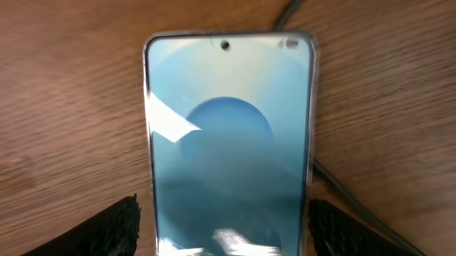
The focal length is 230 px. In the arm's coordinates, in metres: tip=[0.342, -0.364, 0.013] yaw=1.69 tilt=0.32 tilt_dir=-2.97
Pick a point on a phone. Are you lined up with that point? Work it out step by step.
Phone: pixel (230, 86)
Where the gripper would land: (226, 205)
Error right in the image ≈ 0.001 m
Error up in the image ≈ 0.050 m
Image right, in the arm's axes = (cos(yaw), sin(yaw)) = (cos(1.69), sin(1.69)) = (-0.119, 0.993)
Image up, in the arm's axes = (-sin(yaw), cos(yaw)) = (-0.993, -0.119)
Move = error right × image right + error up × image up = 0.001 × (-0.119, 0.993) + 0.050 × (-0.993, -0.119) = (-0.050, -0.005) m
New position = tip + move = (0.342, -0.364) + (-0.050, -0.005) = (0.292, -0.369) m
Length of the move = √((-0.050)² + (-0.005)²) = 0.050 m
Lined up (within 0.02 m)? 0.050 ≥ 0.02, so no
